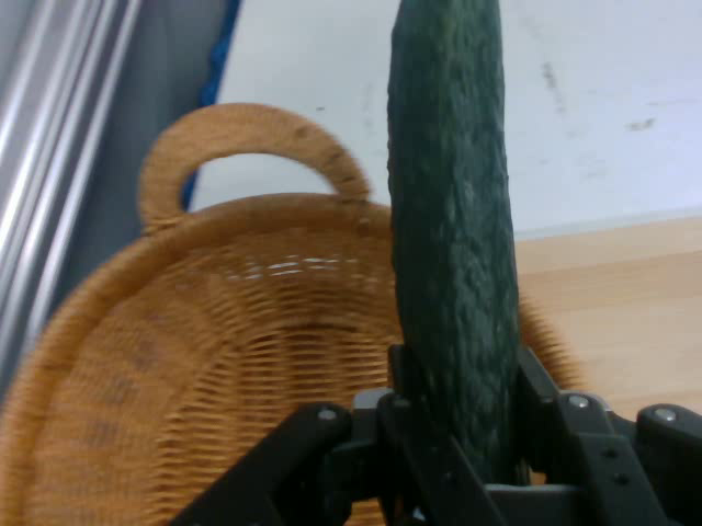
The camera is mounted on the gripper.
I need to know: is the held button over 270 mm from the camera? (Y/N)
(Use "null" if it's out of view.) null
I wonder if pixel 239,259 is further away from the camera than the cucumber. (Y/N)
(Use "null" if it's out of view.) Y
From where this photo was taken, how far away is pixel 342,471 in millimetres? Looks like 128 mm.
